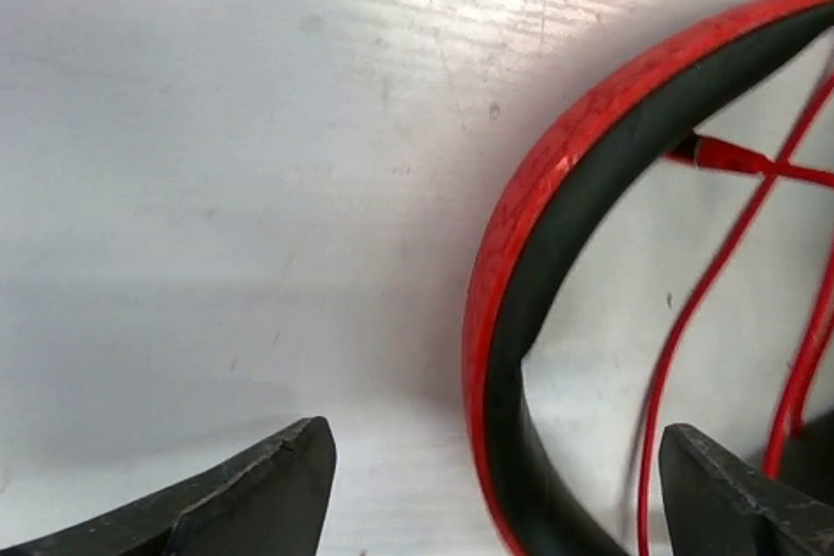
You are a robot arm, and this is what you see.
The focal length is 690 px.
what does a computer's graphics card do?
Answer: it handles the work of drawing images and video for the screen.
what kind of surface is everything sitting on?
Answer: a shiny, silvery-white surface
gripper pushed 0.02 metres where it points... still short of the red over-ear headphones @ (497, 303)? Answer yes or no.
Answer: No
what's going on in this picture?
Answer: a gripper's two dark fingers are over a shiny pale surface, near a curved red and black band with thin red cables beside it.
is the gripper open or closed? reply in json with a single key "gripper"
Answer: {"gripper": "open"}
